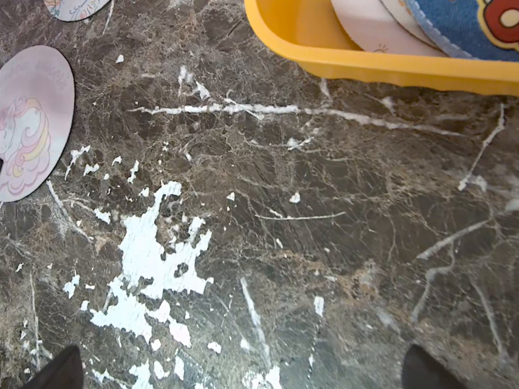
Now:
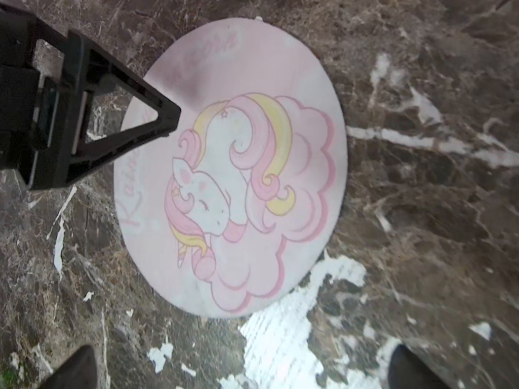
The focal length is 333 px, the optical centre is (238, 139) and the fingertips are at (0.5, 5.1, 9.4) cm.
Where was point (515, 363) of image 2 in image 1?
[244, 207]
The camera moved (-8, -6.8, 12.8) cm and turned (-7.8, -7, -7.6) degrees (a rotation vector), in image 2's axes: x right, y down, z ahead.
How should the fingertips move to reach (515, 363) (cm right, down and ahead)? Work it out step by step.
Same point in image 1: (244, 207)
Lens distortion: small
Without the rotation = (244, 207) rotated by (7.8, 7, 7.6) degrees = (278, 164)
Shift in x = 278 - 515 = -237 px
Pixels from centre = 278 - 238 = 40 px
Depth = (focal length * move right - pixels from centre * move ahead) / shift = (333 * (-8) - 40 * 12.8) / (-237) = (-2664 - 512) / (-237) = -3176 / (-237) = 13.4 cm
Right of the camera ≈ 11.2 cm
Down from the camera ≈ 8.4 cm
From the fingertips = (right, down, depth) - fingertips = (11.2, 8.4, 13.4) - (0.5, 5.1, 9.4) = (10.7, 3.3, 4.0) cm
Is that point where the fingertips would close? no
